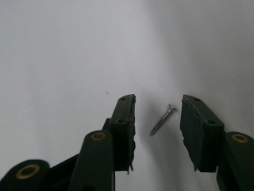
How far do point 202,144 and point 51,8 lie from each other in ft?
0.53

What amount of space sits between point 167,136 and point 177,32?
0.249 feet

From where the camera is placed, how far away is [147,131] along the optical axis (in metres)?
0.12

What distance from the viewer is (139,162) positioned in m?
0.12

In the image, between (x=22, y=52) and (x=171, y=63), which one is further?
(x=22, y=52)

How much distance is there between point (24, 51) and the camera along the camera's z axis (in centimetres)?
15.3

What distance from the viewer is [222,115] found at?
10.9 cm

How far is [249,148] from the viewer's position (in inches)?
2.25

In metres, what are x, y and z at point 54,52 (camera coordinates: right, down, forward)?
(-0.059, -0.035, 0.147)

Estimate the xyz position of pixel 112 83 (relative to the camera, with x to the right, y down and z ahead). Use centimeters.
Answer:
(-1.1, -0.9, 13.0)

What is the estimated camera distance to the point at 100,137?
69mm

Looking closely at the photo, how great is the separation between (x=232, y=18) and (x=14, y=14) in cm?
18.4

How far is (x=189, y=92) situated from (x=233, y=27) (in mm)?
58

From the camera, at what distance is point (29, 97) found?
0.14 metres

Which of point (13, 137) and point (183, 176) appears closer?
point (183, 176)

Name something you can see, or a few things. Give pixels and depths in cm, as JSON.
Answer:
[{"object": "screw", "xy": [162, 119], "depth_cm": 11.8}]

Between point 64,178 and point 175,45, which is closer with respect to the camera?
point 64,178

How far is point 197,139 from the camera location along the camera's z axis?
7.2cm
